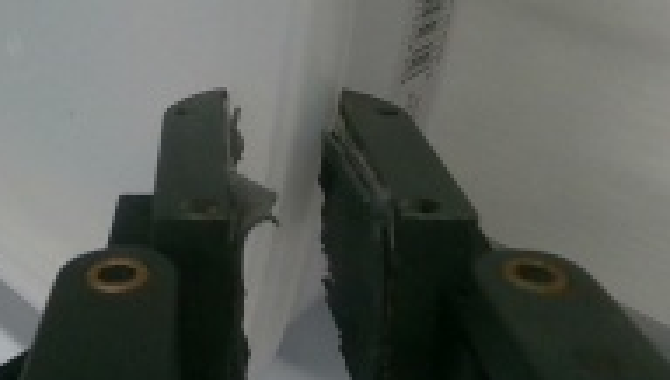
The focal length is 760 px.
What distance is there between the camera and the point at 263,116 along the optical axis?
0.313 feet

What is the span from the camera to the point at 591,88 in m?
0.193

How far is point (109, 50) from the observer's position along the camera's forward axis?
0.391 ft

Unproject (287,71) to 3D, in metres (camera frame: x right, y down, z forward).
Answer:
(-0.006, -0.015, 0.092)

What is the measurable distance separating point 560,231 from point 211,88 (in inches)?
3.97

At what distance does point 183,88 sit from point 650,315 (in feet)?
0.356

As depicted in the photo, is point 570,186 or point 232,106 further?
point 570,186

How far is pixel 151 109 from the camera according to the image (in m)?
0.115

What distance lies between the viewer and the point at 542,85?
0.638ft

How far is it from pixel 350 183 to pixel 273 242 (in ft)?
0.058

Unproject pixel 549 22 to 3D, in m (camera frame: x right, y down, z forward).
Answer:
(0.055, -0.044, 0.204)

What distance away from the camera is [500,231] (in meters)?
0.177

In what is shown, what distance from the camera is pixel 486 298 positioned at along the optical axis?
2.79 inches

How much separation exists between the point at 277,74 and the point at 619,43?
5.20 inches

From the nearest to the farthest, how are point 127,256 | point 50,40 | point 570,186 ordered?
point 127,256 → point 50,40 → point 570,186

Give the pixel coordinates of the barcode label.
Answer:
(427, 8)

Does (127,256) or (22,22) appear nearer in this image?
(127,256)

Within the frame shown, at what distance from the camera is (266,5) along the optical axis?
0.091 meters
